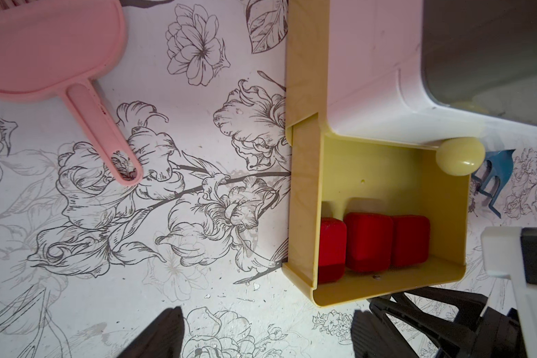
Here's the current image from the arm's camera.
What is the remaining forward travel for the fingers to reach the pink hand brush at pixel (36, 42)?
(1) 350 mm (2) 129 mm (3) 212 mm
-> 2
How far should you strafe to line up with the pink hand brush at pixel (36, 42)?
(1) right 165 mm (2) left 165 mm
-> 2
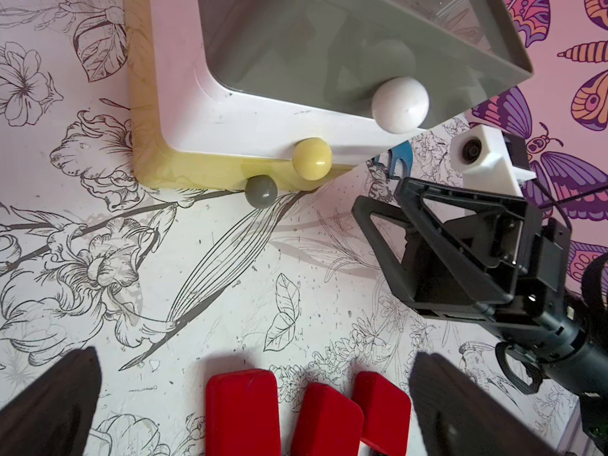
What is the remaining forward travel for the fingers to reach the white knob at pixel (400, 99)?
(1) 231 mm (2) 126 mm
-> 2
How far should you strafe to line up with the white knob at pixel (400, 99)?
(1) left 81 mm (2) right 81 mm
-> 2
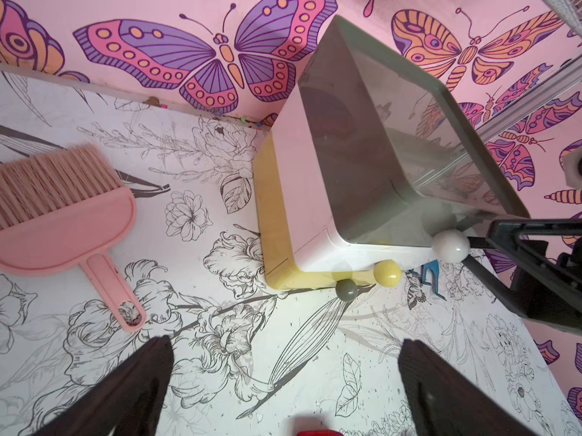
What is the remaining forward travel for the fingers to reach the pink hand brush at pixel (45, 209)?
(1) 145 mm (2) 242 mm
-> 1
How far should you strafe to line up with the pink hand brush at pixel (45, 209)?
(1) right 228 mm (2) left 228 mm
-> 2
